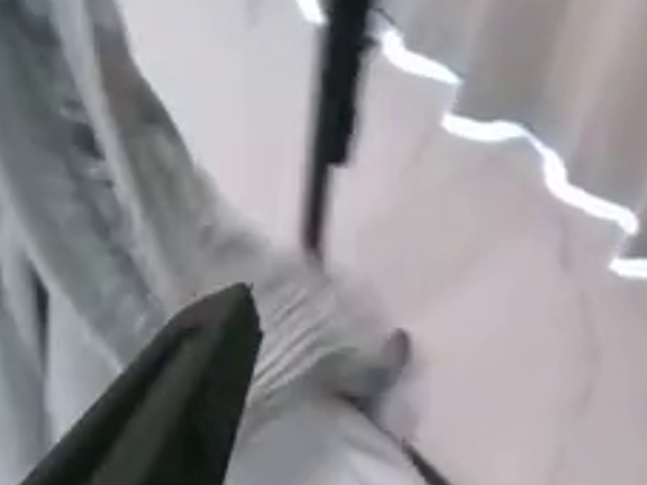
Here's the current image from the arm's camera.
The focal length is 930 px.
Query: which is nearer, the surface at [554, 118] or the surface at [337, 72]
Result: the surface at [337, 72]
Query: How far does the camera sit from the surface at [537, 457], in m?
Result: 1.25 metres
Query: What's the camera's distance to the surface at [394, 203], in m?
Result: 1.56 metres
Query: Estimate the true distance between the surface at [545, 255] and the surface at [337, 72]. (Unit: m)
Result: 0.78 metres
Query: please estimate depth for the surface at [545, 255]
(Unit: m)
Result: 1.52 metres
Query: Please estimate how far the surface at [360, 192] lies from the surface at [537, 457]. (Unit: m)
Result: 0.55 metres
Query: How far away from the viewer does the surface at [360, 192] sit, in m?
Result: 1.57 metres
